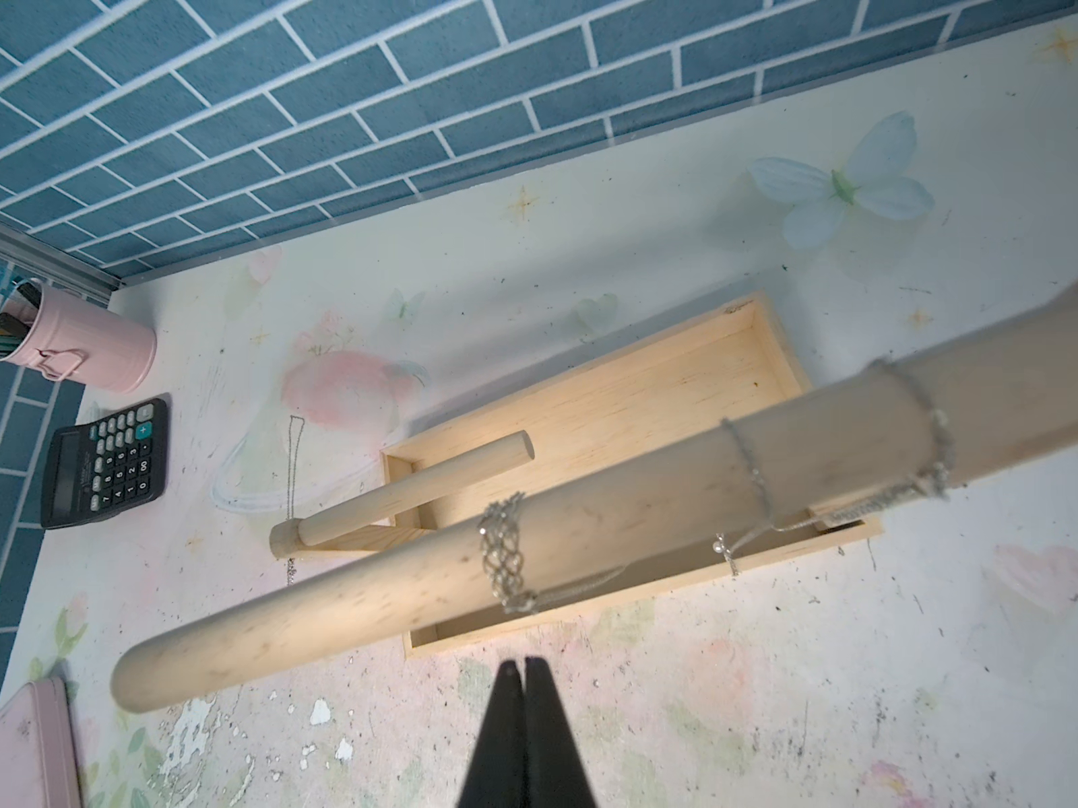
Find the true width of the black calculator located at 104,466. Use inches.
6.2 inches

